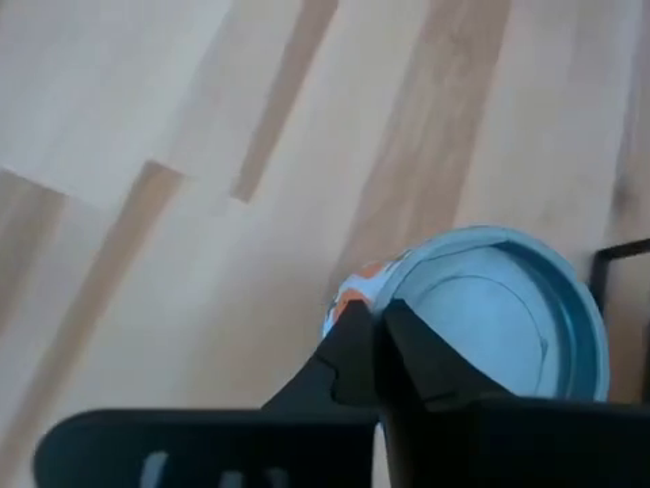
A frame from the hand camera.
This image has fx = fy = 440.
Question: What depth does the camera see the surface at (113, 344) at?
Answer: Somewhere near 149 mm.

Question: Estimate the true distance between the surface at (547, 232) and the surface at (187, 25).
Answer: The distance is about 189 mm.

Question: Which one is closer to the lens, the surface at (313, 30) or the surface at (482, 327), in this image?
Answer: Looks like the surface at (482, 327).

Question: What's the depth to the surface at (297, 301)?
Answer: Roughly 171 mm from the viewpoint.

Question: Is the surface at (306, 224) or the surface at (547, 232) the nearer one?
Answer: The surface at (306, 224) is closer.

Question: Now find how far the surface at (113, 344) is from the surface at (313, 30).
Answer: Roughly 157 mm in a straight line.

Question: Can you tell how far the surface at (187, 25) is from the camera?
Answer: Roughly 183 mm from the viewpoint.

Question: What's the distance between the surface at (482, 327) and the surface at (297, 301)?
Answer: Just about 78 mm.

